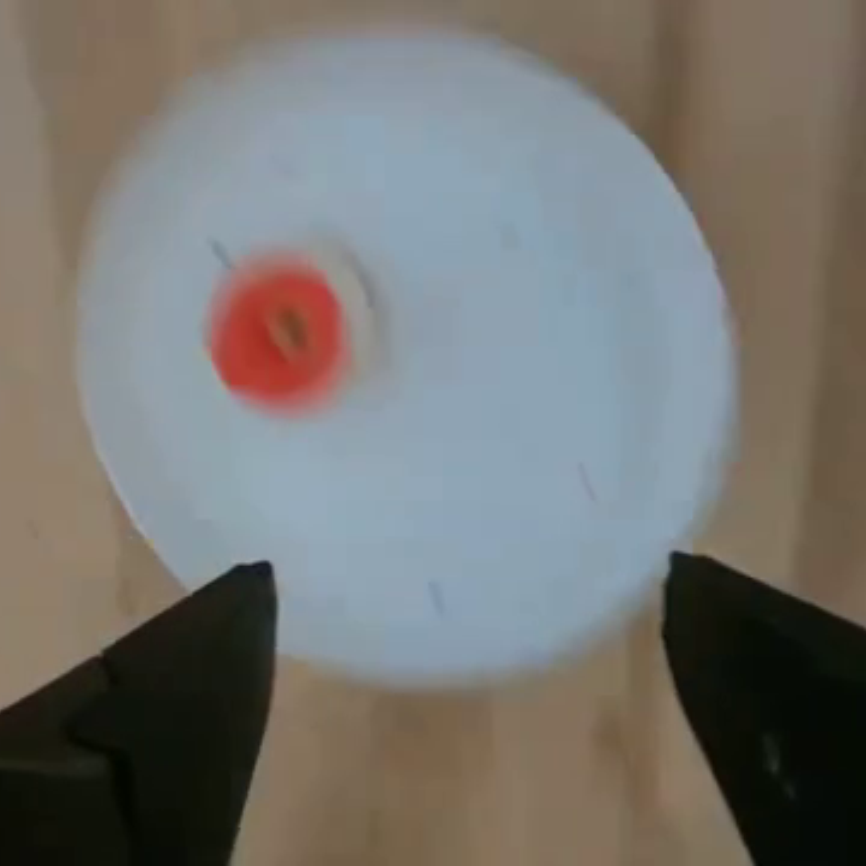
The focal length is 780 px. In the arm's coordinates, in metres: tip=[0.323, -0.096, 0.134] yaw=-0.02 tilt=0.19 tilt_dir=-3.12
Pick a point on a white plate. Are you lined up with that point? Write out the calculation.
White plate: at (530, 434)
Going straight down, the gripper lands at: (512, 354)
Error right in the picture ≈ 0.006 m
Error up in the picture ≈ -0.024 m
Picture right, in the arm's axes = (cos(yaw), sin(yaw)) = (cos(-0.02), sin(-0.02)) = (1.000, -0.020)
Picture up, in the arm's axes = (-sin(yaw), cos(yaw)) = (0.020, 1.000)
Move = error right · picture right + error up · picture up = 0.006 · (1.000, -0.020) + (-0.024) · (0.020, 1.000) = (0.006, -0.024) m
Goal = tip + move = (0.323, -0.096) + (0.006, -0.024) = (0.329, -0.120) m
Length of the move = √(0.006² + (-0.024)²) = 0.025 m
Lined up (within 0.02 m)? 0.025 ≥ 0.02, so no
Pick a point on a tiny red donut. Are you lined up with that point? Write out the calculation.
Tiny red donut: at (277, 333)
Going straight down, the gripper lands at: (512, 354)
Error right in the picture ≈ -0.068 m
Error up in the picture ≈ 0.007 m
Picture right, in the arm's axes = (cos(yaw), sin(yaw)) = (cos(-0.02), sin(-0.02)) = (1.000, -0.020)
Picture up, in the arm's axes = (-sin(yaw), cos(yaw)) = (0.020, 1.000)
Move = error right · picture right + error up · picture up = -0.068 · (1.000, -0.020) + 0.007 · (0.020, 1.000) = (-0.068, 0.008) m
Goal = tip + move = (0.323, -0.096) + (-0.068, 0.008) = (0.255, -0.088) m
Length of the move = √((-0.068)² + 0.008²) = 0.068 m
Lined up (within 0.02 m)? 0.068 ≥ 0.02, so no
